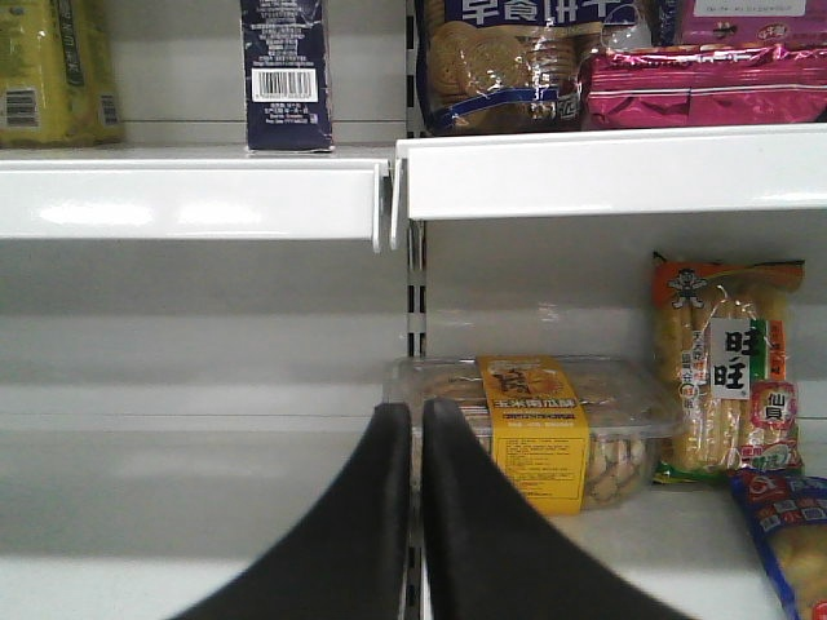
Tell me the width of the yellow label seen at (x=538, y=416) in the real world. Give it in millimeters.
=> 74 mm
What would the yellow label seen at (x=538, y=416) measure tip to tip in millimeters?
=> 148 mm
